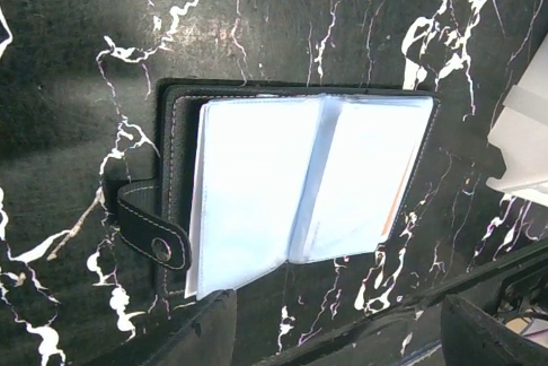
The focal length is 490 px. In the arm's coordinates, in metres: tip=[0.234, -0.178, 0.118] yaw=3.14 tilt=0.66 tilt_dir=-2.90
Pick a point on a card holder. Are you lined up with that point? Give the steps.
Card holder: pixel (153, 202)
Where the gripper would land, going straight down: (209, 171)
Error right in the picture ≈ -0.023 m
Error up in the picture ≈ -0.011 m
Picture right, in the arm's axes = (cos(yaw), sin(yaw)) = (cos(3.14), sin(3.14)) = (-1.000, 0.002)
Picture up, in the arm's axes = (-sin(yaw), cos(yaw)) = (-0.002, -1.000)
Move = error right · picture right + error up · picture up = -0.023 · (-1.000, 0.002) + (-0.011) · (-0.002, -1.000) = (0.023, 0.011) m
New position = tip + move = (0.234, -0.178) + (0.023, 0.011) = (0.257, -0.167) m
Length of the move = √(0.023² + 0.011²) = 0.025 m
Lined up (within 0.02 m)? 0.025 ≥ 0.02, so no
